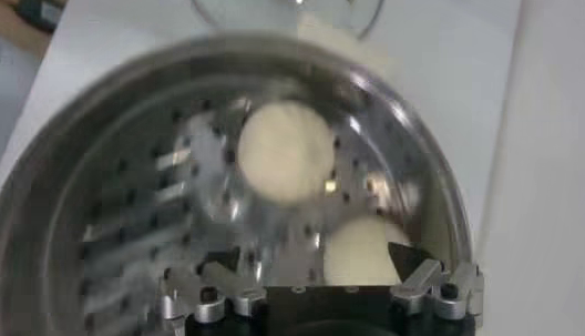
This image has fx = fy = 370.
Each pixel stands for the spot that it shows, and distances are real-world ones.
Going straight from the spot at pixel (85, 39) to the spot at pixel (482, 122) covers 540 mm.
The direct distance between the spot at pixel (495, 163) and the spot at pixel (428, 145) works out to 338 mm.
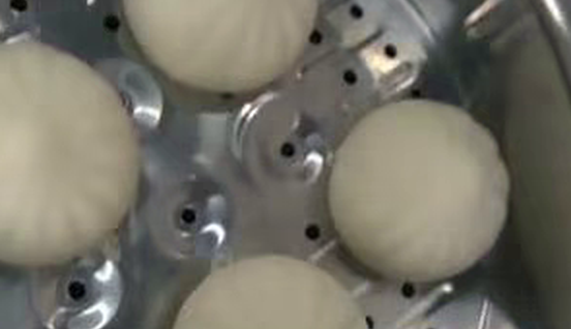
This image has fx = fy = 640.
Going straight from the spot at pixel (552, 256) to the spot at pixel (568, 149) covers 43 mm.
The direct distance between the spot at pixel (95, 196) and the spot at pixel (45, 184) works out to 17 mm.
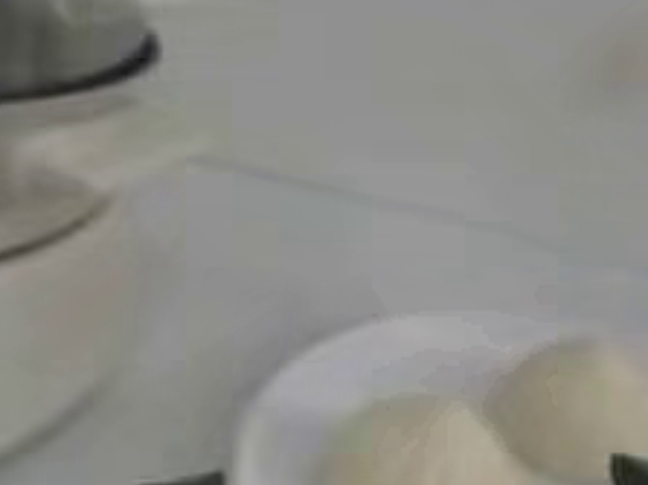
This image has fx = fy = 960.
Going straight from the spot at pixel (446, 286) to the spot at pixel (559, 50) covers 178 mm.
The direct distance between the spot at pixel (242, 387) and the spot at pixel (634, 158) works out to 358 mm.
